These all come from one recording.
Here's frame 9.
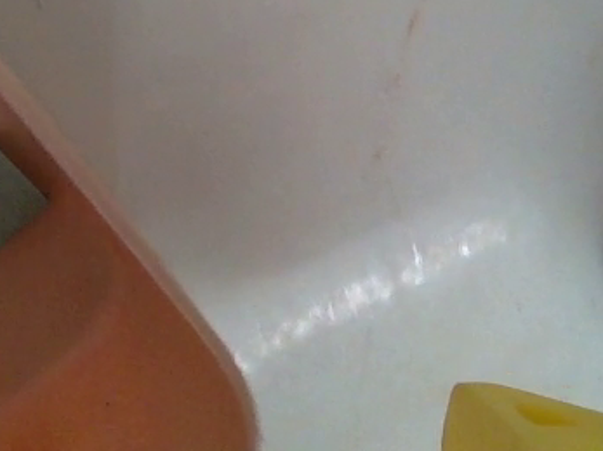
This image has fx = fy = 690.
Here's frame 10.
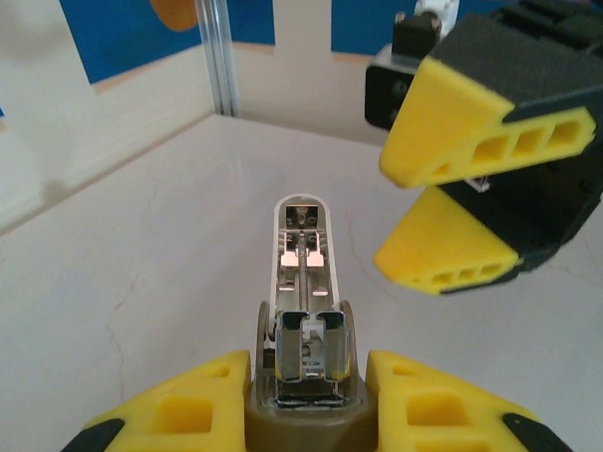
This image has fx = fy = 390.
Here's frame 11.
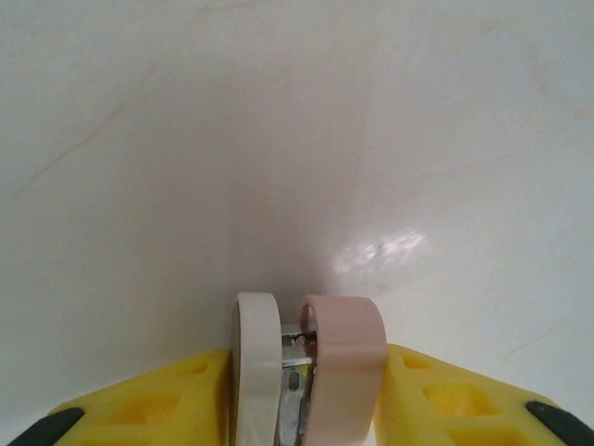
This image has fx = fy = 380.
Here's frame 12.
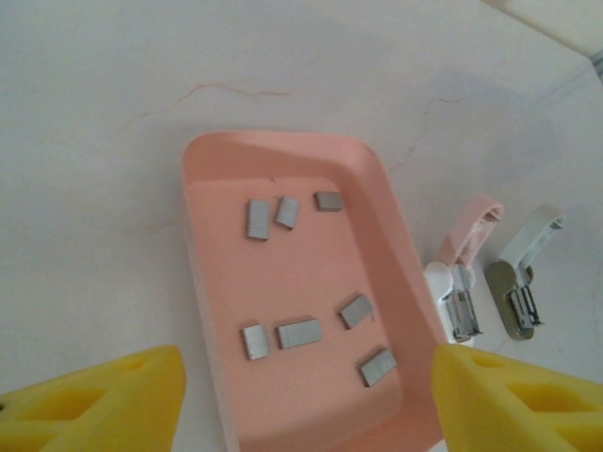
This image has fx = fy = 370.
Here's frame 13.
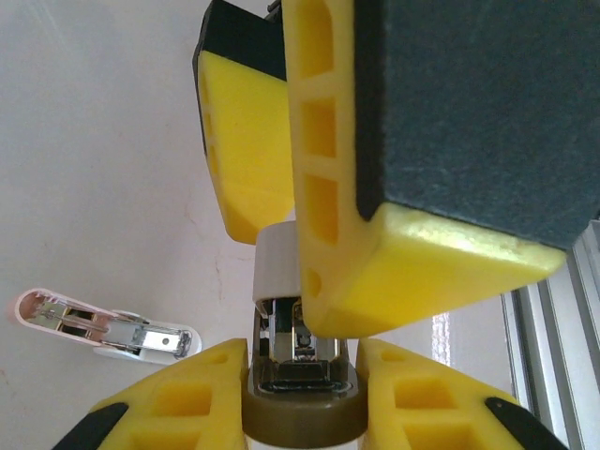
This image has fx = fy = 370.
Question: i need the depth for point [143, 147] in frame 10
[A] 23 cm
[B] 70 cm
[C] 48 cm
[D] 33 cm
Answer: [B] 70 cm

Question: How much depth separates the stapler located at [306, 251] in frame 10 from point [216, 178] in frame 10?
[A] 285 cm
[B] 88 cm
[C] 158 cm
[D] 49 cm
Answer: [D] 49 cm

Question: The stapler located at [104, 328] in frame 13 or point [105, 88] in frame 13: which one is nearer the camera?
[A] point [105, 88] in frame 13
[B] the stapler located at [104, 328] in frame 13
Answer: [B] the stapler located at [104, 328] in frame 13

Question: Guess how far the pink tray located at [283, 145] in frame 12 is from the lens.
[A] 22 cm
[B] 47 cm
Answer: [A] 22 cm

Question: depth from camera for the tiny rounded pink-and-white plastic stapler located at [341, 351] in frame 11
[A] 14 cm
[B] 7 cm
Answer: [B] 7 cm

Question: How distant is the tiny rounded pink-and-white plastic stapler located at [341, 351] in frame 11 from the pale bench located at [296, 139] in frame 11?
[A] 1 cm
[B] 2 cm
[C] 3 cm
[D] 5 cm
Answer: [D] 5 cm

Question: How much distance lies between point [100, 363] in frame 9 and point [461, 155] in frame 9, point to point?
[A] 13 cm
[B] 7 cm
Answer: [B] 7 cm

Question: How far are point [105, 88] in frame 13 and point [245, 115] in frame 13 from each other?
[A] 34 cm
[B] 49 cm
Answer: [A] 34 cm

